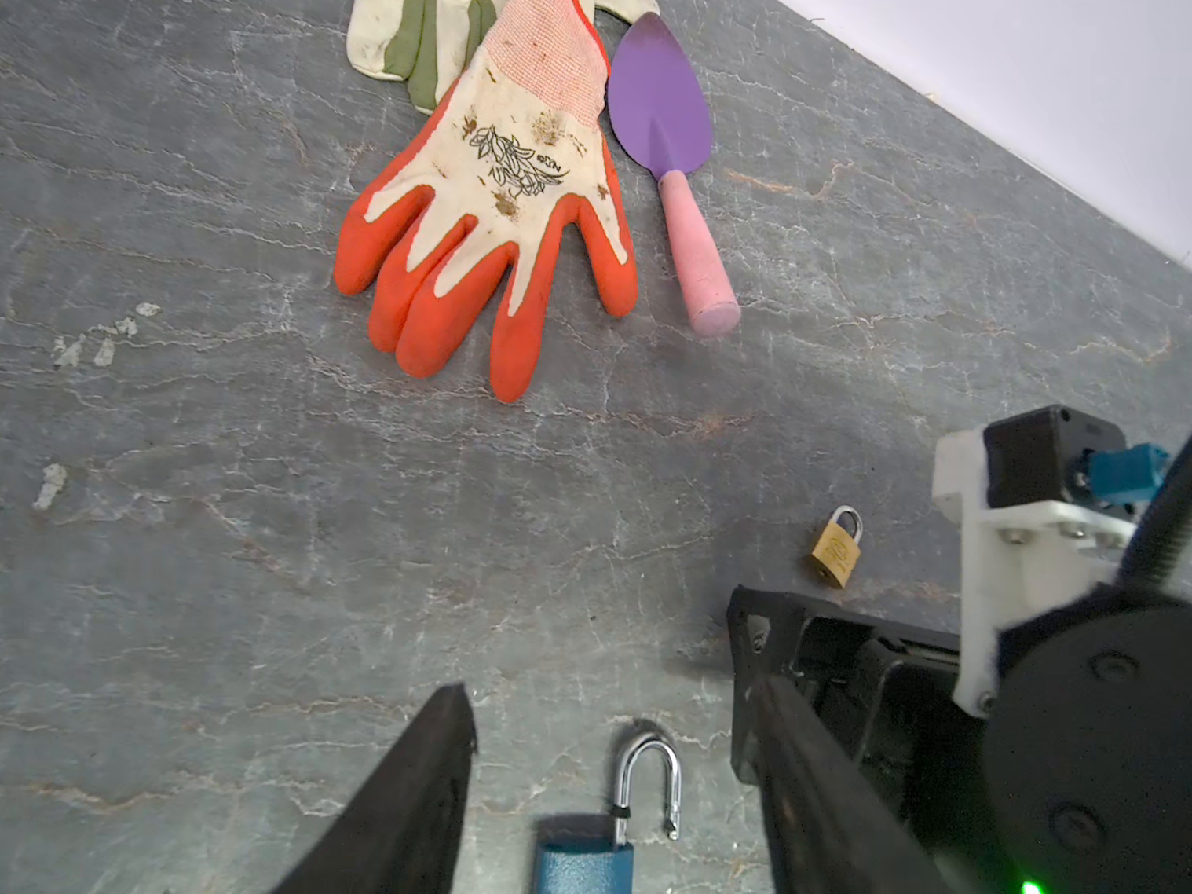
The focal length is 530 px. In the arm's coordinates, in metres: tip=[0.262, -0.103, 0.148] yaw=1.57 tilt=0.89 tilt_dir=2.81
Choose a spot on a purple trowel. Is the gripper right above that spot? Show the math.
Purple trowel: at (659, 110)
Going straight down, the gripper lands at: (470, 671)
Error right in the image ≈ 0.091 m
Error up in the image ≈ 0.300 m
Image right, in the arm's axes = (cos(yaw), sin(yaw)) = (cos(1.57), sin(1.57)) = (0.001, 1.000)
Image up, in the arm's axes = (-sin(yaw), cos(yaw)) = (-1.000, 0.001)
Move = error right × image right + error up × image up = 0.091 × (0.001, 1.000) + 0.300 × (-1.000, 0.001) = (-0.300, 0.091) m
New position = tip + move = (0.262, -0.103) + (-0.300, 0.091) = (-0.038, -0.012) m
Distance to move = √((-0.300)² + 0.091²) = 0.313 m
Lined up (within 0.02 m)? 0.313 ≥ 0.02, so no
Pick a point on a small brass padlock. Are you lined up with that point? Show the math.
Small brass padlock: at (837, 551)
Going straight down, the gripper lands at: (470, 671)
Error right in the image ≈ 0.185 m
Error up in the image ≈ 0.049 m
Image right, in the arm's axes = (cos(yaw), sin(yaw)) = (cos(1.57), sin(1.57)) = (0.001, 1.000)
Image up, in the arm's axes = (-sin(yaw), cos(yaw)) = (-1.000, 0.001)
Move = error right × image right + error up × image up = 0.185 × (0.001, 1.000) + 0.049 × (-1.000, 0.001) = (-0.049, 0.185) m
New position = tip + move = (0.262, -0.103) + (-0.049, 0.185) = (0.213, 0.082) m
Distance to move = √((-0.049)² + 0.185²) = 0.191 m
Lined up (within 0.02 m)? 0.191 ≥ 0.02, so no
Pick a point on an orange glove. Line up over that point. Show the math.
Orange glove: at (502, 172)
Going straight down, the gripper lands at: (470, 671)
Error right in the image ≈ -0.005 m (measured in the arm's xy plane; from this camera angle, the point appears right of the landing spot)
Error up in the image ≈ 0.216 m
Image right, in the arm's axes = (cos(yaw), sin(yaw)) = (cos(1.57), sin(1.57)) = (0.001, 1.000)
Image up, in the arm's axes = (-sin(yaw), cos(yaw)) = (-1.000, 0.001)
Move = error right × image right + error up × image up = -0.005 × (0.001, 1.000) + 0.216 × (-1.000, 0.001) = (-0.216, -0.005) m
New position = tip + move = (0.262, -0.103) + (-0.216, -0.005) = (0.046, -0.108) m
Distance to move = √((-0.216)² + (-0.005)²) = 0.216 m
Lined up before the move (within 0.02 m)? 0.216 ≥ 0.02, so no
